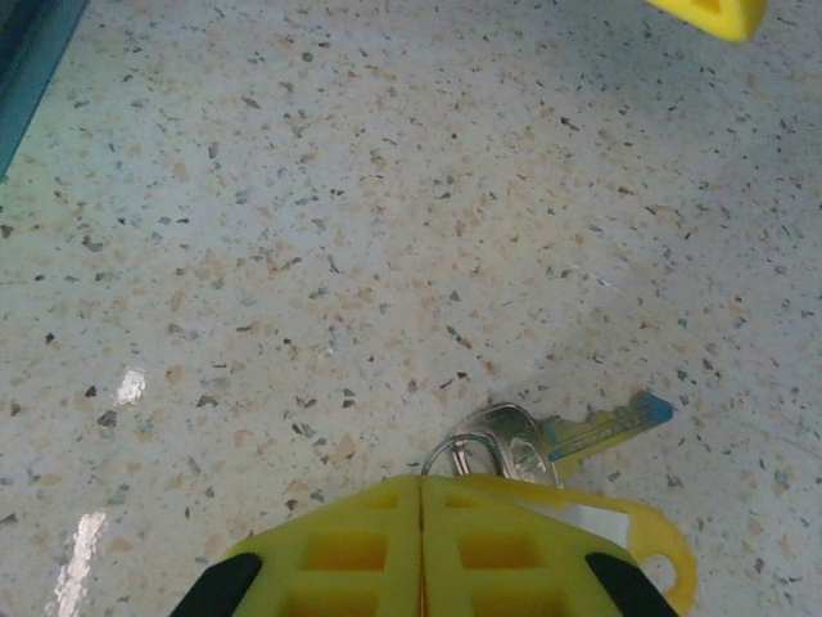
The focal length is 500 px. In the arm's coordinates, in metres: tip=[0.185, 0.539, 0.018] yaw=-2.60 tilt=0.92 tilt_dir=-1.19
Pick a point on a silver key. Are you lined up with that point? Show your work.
Silver key: pixel (520, 447)
Spot straight below the gripper: (415, 502)
Offset right in the image ≈ 0.022 m
Offset up in the image ≈ 0.011 m
Image right, in the arm's axes = (cos(yaw), sin(yaw)) = (cos(-2.60), sin(-2.60)) = (-0.857, -0.516)
Image up, in the arm's axes = (-sin(yaw), cos(yaw)) = (0.516, -0.857)
Move = offset right × image right + offset up × image up = 0.022 × (-0.857, -0.516) + 0.011 × (0.516, -0.857) = (-0.013, -0.021) m
New position = tip + move = (0.185, 0.539) + (-0.013, -0.021) = (0.172, 0.518) m
Length of the move = √((-0.013)² + (-0.021)²) = 0.025 m
Lined up (within 0.02 m)? 0.025 ≥ 0.02, so no
